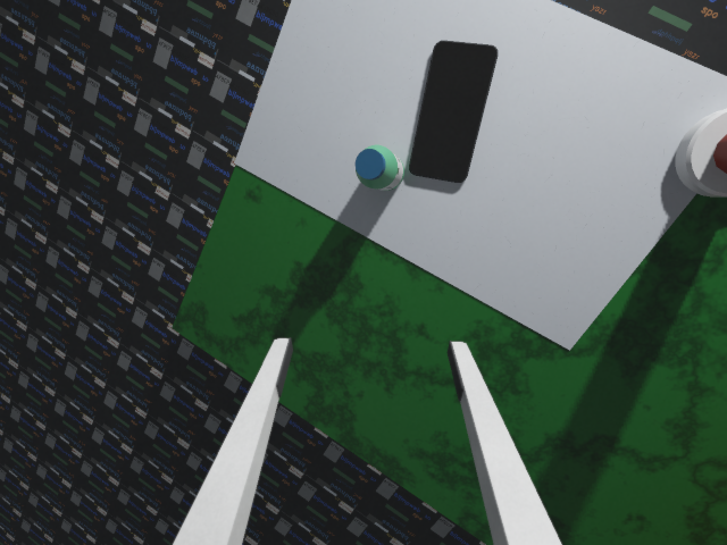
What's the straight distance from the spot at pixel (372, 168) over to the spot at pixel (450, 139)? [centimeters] 13
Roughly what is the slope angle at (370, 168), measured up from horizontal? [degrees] 0
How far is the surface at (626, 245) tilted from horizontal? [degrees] 0
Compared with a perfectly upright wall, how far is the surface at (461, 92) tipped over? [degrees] 90
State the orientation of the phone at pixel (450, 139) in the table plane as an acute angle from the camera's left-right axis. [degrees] 79
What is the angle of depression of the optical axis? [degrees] 72
